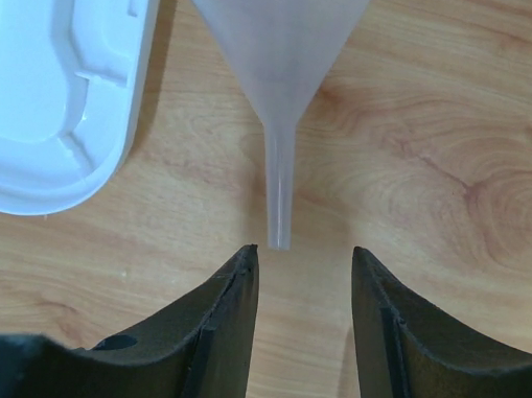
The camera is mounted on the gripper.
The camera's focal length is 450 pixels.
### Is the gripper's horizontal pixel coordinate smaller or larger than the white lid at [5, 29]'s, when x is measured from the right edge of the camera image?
smaller

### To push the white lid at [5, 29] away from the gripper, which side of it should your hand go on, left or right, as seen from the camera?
right

